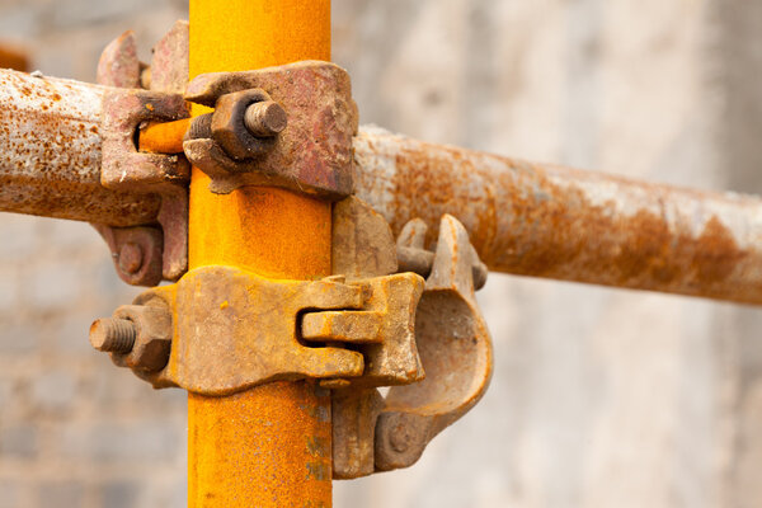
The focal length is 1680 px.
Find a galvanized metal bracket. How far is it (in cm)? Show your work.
Pixel: (330, 334)
Endpoints: (90, 330), (487, 338)
Size in the image = sqrt((487 - 90)^2 + (338 - 330)^2) = 397 px
Real size ≈ 13.5 cm
Distance from the camera = focal length * real size / size in the image = 1680 * 13.5 / 397 = 57.1 cm
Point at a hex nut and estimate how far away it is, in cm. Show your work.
Pixel: (236, 125)
Endpoints: (234, 92), (244, 159)
Size in the image = sqrt((244 - 234)^2 + (159 - 92)^2) = 68 px
Real size ≈ 2.2 cm
Distance from the camera = focal length * real size / size in the image = 1680 * 2.2 / 68 = 54.4 cm
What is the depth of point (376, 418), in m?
0.605
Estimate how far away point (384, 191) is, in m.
0.641
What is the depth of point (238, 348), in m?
0.557
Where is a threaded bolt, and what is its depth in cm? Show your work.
Pixel: (113, 334)
Endpoints: (90, 333), (136, 335)
Size in the image = sqrt((136 - 90)^2 + (335 - 333)^2) = 46 px
Real size ≈ 1.6 cm
Distance from the camera = focal length * real size / size in the image = 1680 * 1.6 / 46 = 58.4 cm
